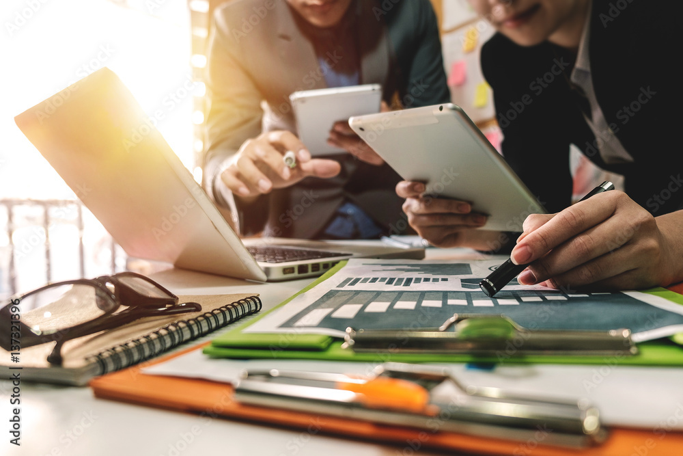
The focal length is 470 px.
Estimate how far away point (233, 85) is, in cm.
96.0
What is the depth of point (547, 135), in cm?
82.2
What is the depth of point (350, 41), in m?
0.93
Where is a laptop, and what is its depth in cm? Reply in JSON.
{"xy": [161, 191], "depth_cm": 38.7}
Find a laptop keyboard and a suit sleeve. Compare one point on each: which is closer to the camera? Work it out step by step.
Laptop keyboard: at (288, 253), depth ~ 53.1 cm
Suit sleeve: at (229, 114), depth ~ 93.3 cm
Depths: 53.1 < 93.3
Closer: laptop keyboard
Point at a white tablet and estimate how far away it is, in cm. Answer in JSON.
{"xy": [450, 161], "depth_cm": 42.4}
